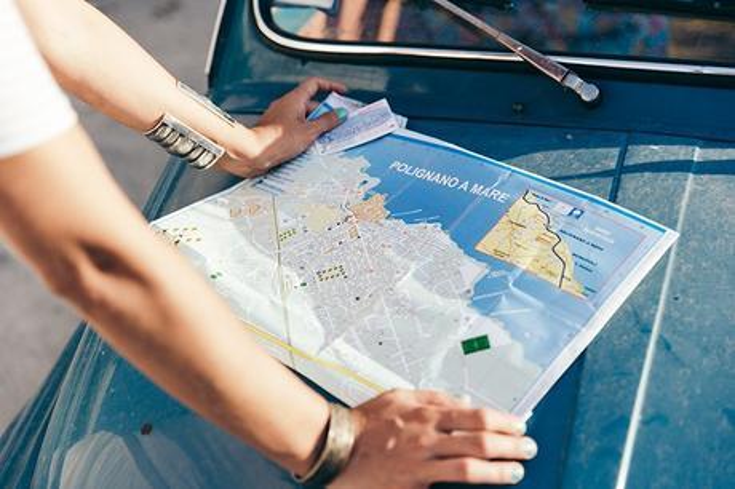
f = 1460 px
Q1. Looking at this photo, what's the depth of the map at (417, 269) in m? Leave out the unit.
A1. 1.23

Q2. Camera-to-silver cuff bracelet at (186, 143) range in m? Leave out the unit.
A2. 1.37

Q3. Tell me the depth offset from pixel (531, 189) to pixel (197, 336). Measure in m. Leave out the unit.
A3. -0.26

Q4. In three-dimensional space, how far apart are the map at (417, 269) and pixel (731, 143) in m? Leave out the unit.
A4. 0.29

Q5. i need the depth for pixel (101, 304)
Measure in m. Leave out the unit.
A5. 0.99

